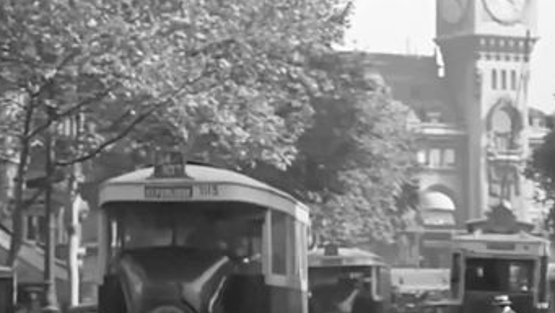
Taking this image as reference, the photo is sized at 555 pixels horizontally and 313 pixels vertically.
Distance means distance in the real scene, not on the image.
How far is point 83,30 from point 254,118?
14148 mm

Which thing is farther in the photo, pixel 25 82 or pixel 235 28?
pixel 235 28

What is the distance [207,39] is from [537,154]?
1169 inches

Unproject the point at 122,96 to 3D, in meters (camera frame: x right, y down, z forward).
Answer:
(-3.19, -1.22, 41.38)

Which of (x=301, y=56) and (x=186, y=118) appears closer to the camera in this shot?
(x=186, y=118)

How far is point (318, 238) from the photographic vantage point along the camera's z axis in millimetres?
76190

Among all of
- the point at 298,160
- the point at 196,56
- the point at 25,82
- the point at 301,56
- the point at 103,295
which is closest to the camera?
the point at 103,295

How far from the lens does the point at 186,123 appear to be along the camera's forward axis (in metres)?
43.1

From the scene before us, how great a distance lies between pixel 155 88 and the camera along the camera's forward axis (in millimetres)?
40112

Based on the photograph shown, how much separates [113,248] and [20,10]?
421 cm

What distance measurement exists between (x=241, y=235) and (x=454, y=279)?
16.4m

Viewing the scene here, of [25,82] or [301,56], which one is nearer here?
[25,82]

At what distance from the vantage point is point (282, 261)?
91.7 feet

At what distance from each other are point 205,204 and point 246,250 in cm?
83

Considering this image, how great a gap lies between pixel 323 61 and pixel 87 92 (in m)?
21.2

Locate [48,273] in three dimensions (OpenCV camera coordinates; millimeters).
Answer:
(-5009, 2542, 43795)

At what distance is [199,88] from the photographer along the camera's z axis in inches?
1705

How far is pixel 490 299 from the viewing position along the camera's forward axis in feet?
137

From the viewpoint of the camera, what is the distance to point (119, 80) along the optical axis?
3788 cm

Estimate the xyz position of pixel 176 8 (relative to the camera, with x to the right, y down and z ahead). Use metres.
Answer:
(-1.95, -2.85, 38.91)

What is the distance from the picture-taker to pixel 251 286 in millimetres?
26412

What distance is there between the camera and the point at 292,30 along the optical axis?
48074mm

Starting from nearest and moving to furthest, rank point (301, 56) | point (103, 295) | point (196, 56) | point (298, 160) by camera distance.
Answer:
point (103, 295)
point (196, 56)
point (301, 56)
point (298, 160)
